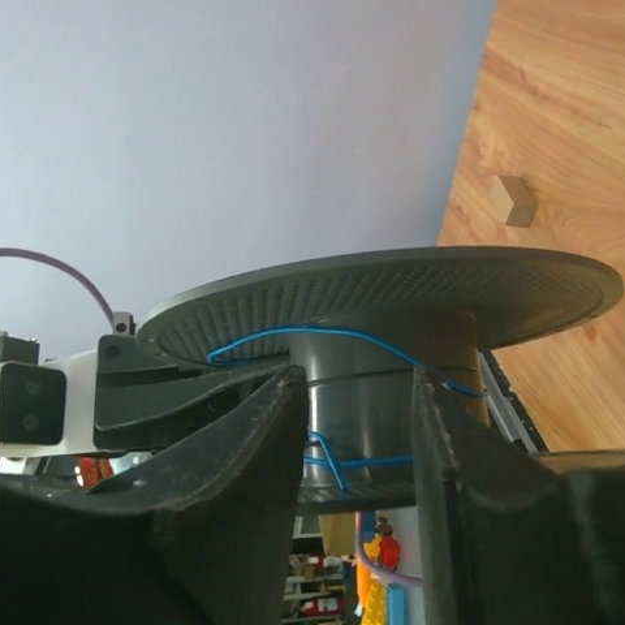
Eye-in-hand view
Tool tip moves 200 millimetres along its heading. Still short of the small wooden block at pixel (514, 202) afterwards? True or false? true
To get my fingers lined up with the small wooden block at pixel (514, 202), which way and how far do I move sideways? Estimate: 13.0 centimetres to the right.
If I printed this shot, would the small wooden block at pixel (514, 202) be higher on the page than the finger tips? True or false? True.
